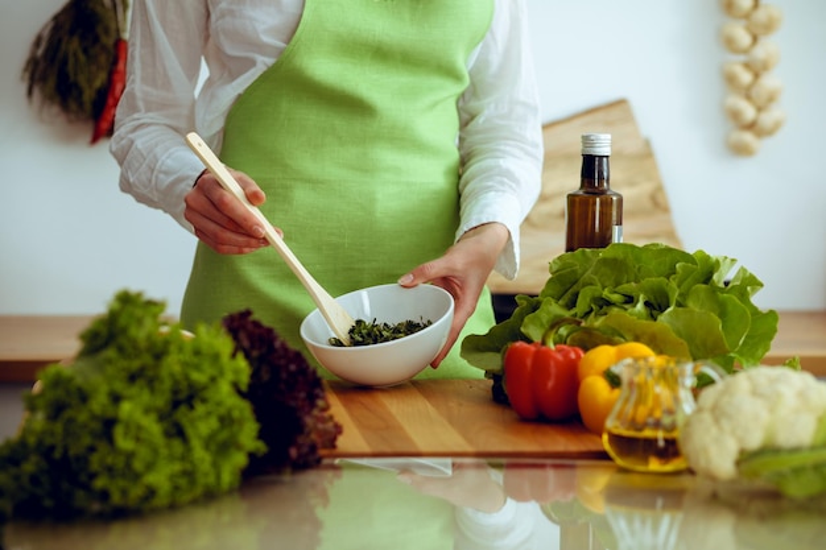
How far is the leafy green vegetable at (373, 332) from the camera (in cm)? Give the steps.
Edge pixels: (328, 342), (431, 322)
Real size ≈ 11.4 cm
Size in pixels = √((431 − 328)² + (342 − 322)²) = 105 px
Focal length ≈ 1130 px
Depth = focal length × real size / size in pixels = 1130 × 11.4 / 105 = 122.7 cm
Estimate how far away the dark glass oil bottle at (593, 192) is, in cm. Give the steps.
Edge pixels: (596, 133), (593, 248)
Real size ≈ 13.1 cm
Size in pixels = √((596 − 593)² + (248 − 133)²) = 115 px
Depth = focal length × real size / size in pixels = 1130 × 13.1 / 115 = 128.7 cm
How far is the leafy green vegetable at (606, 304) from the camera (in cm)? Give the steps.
Edge pixels: (463, 339), (774, 337)
Real size ≈ 31.8 cm
Size in pixels = √((774 − 463)² + (339 − 337)²) = 311 px
Depth = focal length × real size / size in pixels = 1130 × 31.8 / 311 = 115.5 cm
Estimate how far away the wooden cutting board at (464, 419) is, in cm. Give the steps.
Edge pixels: (324, 452), (603, 456)
Real size ≈ 26.3 cm
Size in pixels = √((603 − 324)² + (456 − 452)²) = 279 px
Depth = focal length × real size / size in pixels = 1130 × 26.3 / 279 = 106.5 cm
